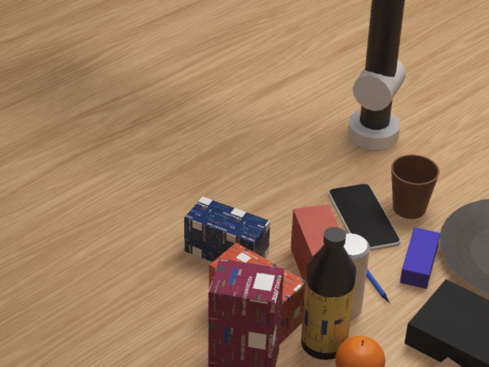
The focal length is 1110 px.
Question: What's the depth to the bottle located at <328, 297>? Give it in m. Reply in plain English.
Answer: Looking through the camera, the bottle located at <328, 297> is about 1.53 m away.

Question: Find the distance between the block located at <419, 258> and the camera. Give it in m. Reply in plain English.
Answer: The distance from the camera to the block located at <419, 258> is 1.73 m.

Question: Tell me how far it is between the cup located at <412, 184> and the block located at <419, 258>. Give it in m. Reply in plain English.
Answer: From the cup located at <412, 184> to the block located at <419, 258> it is 0.13 m.

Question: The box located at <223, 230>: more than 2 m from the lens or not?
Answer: No

